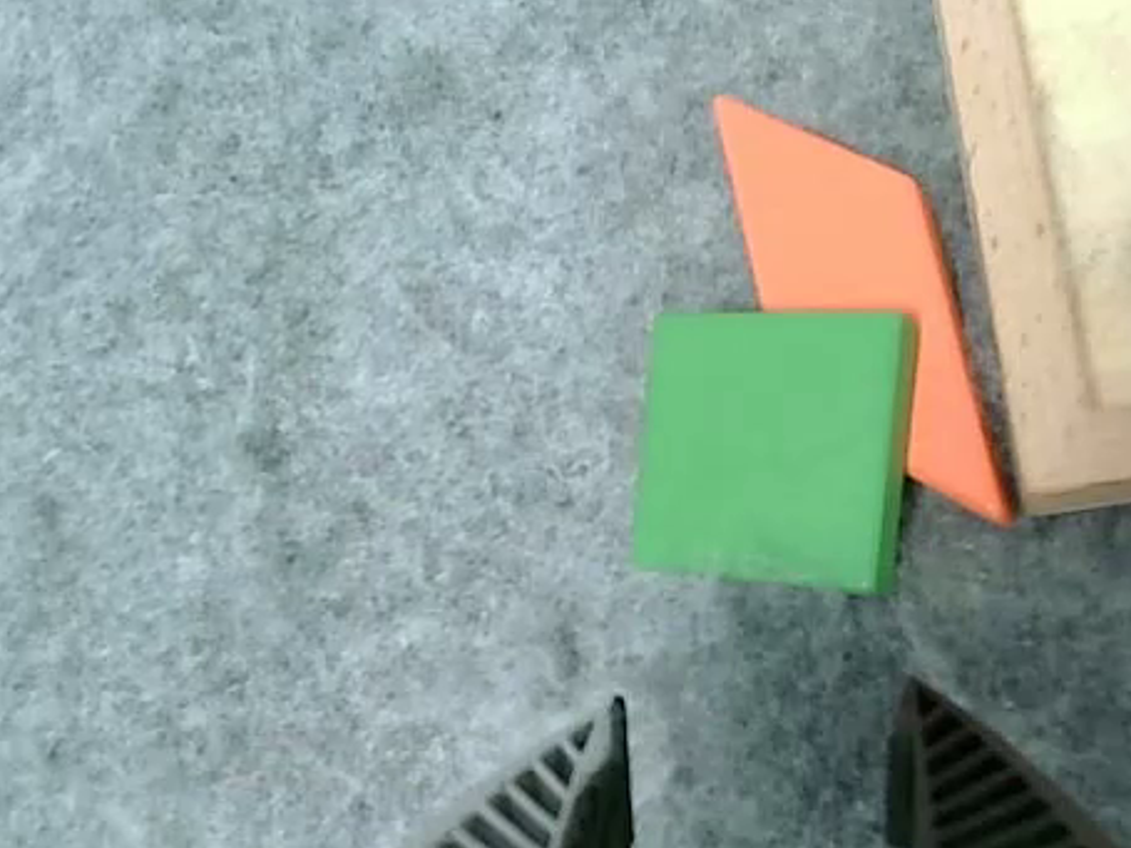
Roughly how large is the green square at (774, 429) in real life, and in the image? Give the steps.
Actual span ~ 3.5 cm
Edge pixels: (760, 581), (786, 314)
Span in the image = sqrt((786 - 760)**2 + (581 - 314)**2) = 268 px
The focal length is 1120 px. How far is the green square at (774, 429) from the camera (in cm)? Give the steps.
Distance from the camera = focal length * actual span / span in the image = 1120 * 3.5 / 268 = 14.6 cm
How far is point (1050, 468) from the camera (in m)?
0.141
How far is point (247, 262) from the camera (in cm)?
18.2
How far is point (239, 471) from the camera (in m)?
0.173
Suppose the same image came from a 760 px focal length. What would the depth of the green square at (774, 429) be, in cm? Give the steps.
Distance from the camera = focal length * actual span / span in the image = 760 * 3.5 / 268 = 9.9 cm
